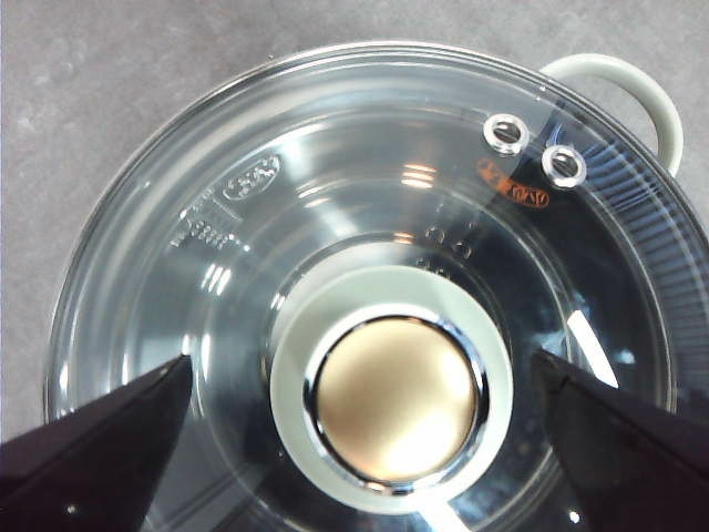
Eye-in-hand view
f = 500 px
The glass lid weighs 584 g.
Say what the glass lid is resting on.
The glass lid is resting on a pot.
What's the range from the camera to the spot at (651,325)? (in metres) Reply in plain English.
It's 0.192 m away.
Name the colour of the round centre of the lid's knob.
The centre of the knob is gold.
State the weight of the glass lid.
The glass lid weighs 584 g.
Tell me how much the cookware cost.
Can't tell from the photo.
